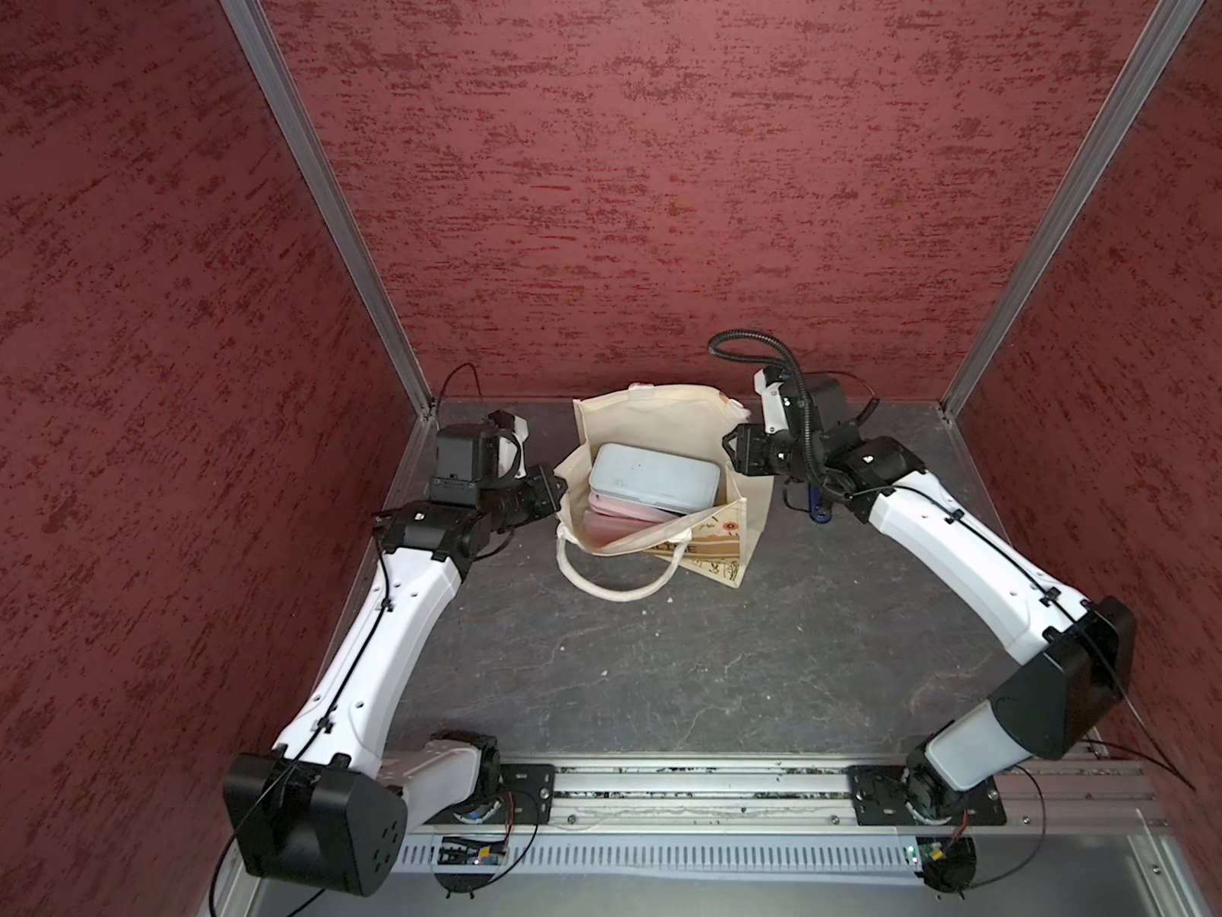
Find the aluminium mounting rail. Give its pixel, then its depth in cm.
(591, 795), 76.4 cm
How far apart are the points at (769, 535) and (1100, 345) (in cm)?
59.7
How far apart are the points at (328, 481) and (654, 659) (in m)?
0.604
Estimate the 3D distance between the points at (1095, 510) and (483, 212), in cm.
109.7
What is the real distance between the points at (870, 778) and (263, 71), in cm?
127.5
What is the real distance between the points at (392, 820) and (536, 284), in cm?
84.8
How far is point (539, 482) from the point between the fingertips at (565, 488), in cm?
10.7
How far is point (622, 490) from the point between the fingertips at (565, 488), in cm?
12.2
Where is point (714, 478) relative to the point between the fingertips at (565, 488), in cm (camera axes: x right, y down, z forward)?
22.0, -1.0, 9.7
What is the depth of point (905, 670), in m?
0.872
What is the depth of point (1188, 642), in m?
0.710
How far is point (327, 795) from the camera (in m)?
0.373
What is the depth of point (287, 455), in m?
0.818
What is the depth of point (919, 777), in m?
0.664
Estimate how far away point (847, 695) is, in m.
0.844
